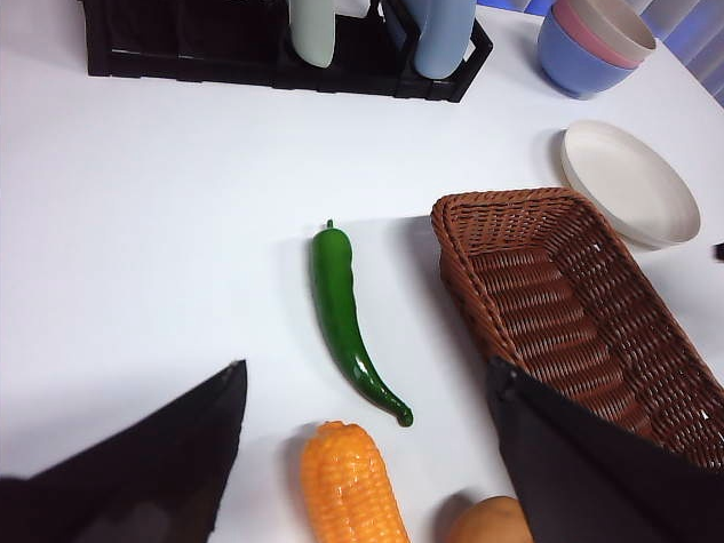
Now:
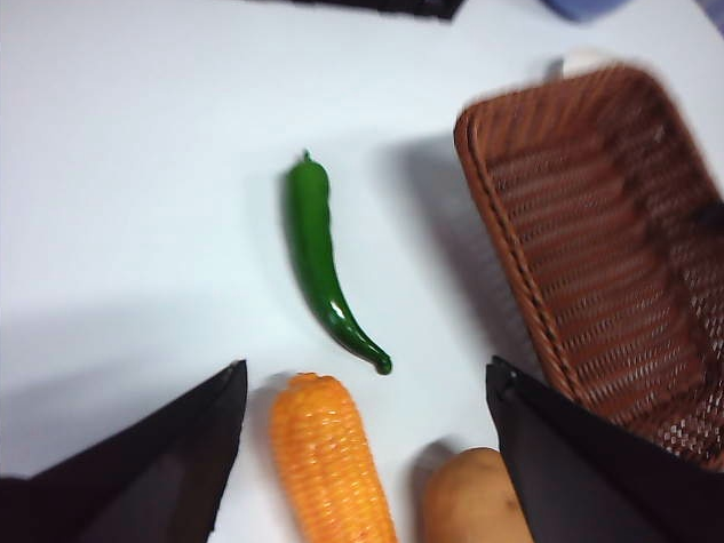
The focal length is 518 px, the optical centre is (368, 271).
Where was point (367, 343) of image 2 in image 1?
[389, 396]
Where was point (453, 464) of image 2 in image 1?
[473, 512]
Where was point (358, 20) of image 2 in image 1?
[375, 105]
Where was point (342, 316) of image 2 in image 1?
[365, 370]
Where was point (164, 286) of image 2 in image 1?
[205, 343]
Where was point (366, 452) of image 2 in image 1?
[390, 495]
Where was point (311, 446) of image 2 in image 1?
[339, 488]
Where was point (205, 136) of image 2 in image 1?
[242, 210]
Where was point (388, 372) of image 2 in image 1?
[409, 424]
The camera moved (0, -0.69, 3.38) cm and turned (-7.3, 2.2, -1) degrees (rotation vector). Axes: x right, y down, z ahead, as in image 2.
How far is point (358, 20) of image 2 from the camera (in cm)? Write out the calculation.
In image 1: (375, 105)
Lens distortion: small
Corrected for the turn = (375, 105) rotated by (7.3, -2.2, 1) degrees = (359, 29)
Shift in y = 29 - 20 = 9 px, too small to triangulate
Estimated depth ≈ 51.8 cm
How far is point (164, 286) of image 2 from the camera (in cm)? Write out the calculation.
In image 1: (205, 343)
Lens distortion: small
Corrected for the turn = (205, 343) rotated by (7.3, -2.2, 1) degrees = (184, 274)
Shift in x = 184 - 164 = 20 px
Pixels from centre = 184 - 368 = -184 px
Depth = (focal length · move right - pixels from centre · move ahead) / shift = (518 · 0 - (-184) · 3.38) / 20 = (0 - (-621.92)) / 20 = 621.92 / 20 = 31.1 cm
